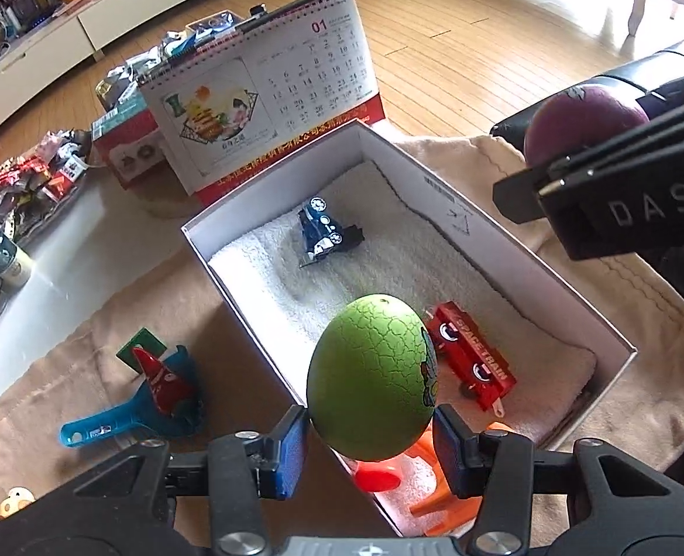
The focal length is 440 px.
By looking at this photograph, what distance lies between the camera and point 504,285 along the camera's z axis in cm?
35.5

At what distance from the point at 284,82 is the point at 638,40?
151.7 centimetres

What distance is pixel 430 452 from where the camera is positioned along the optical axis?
260mm

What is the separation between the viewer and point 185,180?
17.46 inches

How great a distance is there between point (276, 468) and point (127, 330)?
429 millimetres

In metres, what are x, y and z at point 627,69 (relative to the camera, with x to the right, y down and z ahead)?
(0.414, -0.324, 0.493)

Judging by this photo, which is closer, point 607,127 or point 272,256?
point 607,127

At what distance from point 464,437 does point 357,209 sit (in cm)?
33.9

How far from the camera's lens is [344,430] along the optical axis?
5.04 inches

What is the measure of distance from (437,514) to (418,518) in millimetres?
12

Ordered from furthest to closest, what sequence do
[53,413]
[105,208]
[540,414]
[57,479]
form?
[105,208]
[53,413]
[57,479]
[540,414]

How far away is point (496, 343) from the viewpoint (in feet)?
1.12

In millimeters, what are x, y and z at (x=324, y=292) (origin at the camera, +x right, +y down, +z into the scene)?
(-16, 13, 395)

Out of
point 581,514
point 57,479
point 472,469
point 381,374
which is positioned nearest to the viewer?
point 581,514

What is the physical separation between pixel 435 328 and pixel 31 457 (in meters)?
0.49

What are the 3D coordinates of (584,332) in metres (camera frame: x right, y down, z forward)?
(0.175, 0.037, 0.280)

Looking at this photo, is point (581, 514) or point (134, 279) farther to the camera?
point (134, 279)

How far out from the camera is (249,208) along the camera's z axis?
0.40 m

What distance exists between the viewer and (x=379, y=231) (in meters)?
0.42

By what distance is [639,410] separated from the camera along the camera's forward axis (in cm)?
31.4

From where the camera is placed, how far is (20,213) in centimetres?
57.6

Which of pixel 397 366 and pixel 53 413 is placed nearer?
pixel 397 366

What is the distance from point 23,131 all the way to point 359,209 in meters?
1.91
